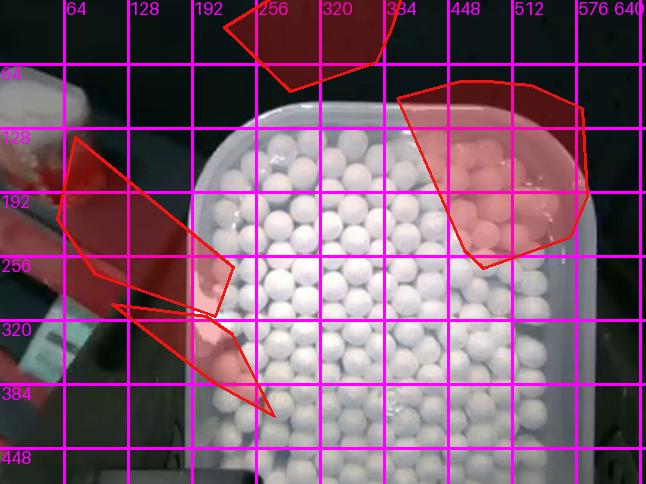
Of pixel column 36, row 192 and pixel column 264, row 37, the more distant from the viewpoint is pixel column 264, row 37.
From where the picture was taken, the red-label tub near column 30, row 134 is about 418 mm away.
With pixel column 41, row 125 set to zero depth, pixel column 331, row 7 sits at 123 mm.
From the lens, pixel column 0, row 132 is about 430 mm away.
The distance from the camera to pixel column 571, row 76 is 460 mm.
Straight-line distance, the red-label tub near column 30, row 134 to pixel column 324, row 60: 288 mm.
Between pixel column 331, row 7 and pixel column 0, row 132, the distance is 307 mm.
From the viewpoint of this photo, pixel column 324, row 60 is 581 mm away.
